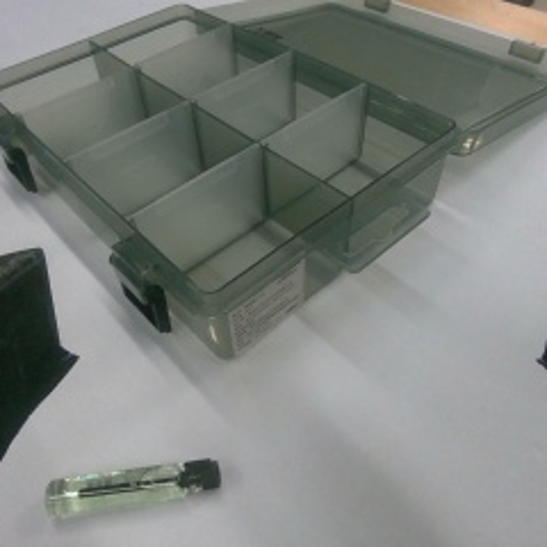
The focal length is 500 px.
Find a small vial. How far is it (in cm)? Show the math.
Location: (151, 484)
Opposite edges: (47, 500), (219, 475)
Apparent size = sqrt((219 - 47)^2 + (500 - 475)^2) = 174 px
Physical size: about 5.3 cm
Distance from the camera = focal length * physical size / apparent size = 500 * 5.3 / 174 = 15.2 cm
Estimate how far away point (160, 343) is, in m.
0.19
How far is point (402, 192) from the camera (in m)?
0.19
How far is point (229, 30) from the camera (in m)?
0.27
